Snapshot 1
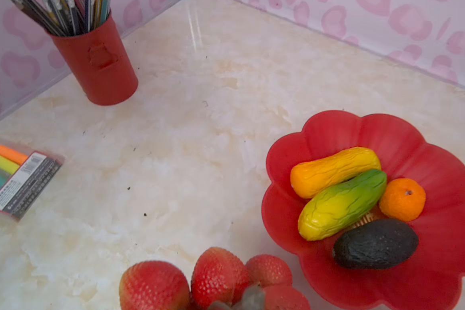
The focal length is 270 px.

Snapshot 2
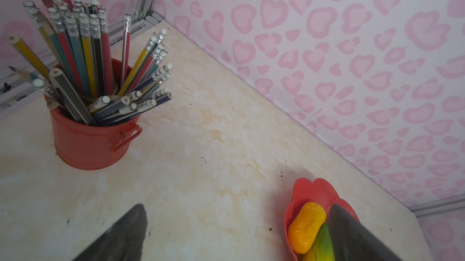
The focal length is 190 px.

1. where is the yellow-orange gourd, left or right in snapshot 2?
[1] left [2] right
[2]
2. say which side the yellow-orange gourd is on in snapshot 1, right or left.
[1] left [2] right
[2]
